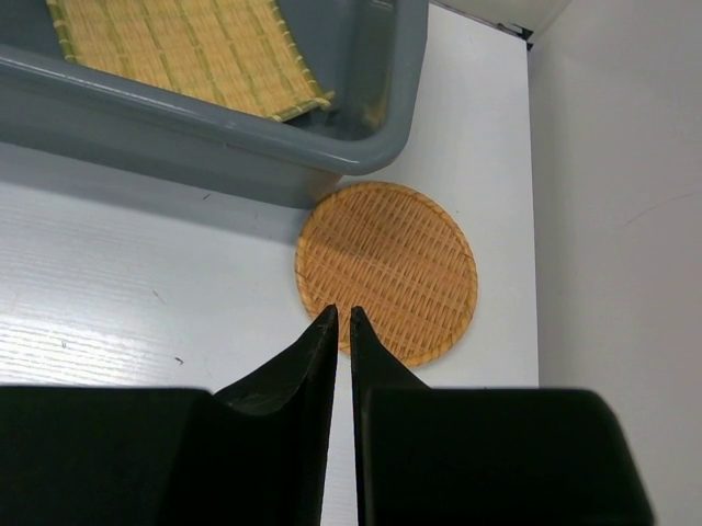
Point (78, 429) sits 0.032 metres from the camera.
Point (98, 179) sits 0.358 metres from the camera.
Point (621, 354) sits 0.371 metres from the camera.
Point (478, 66) sits 0.547 metres from the camera.
Point (633, 89) sits 0.424 metres from the camera.
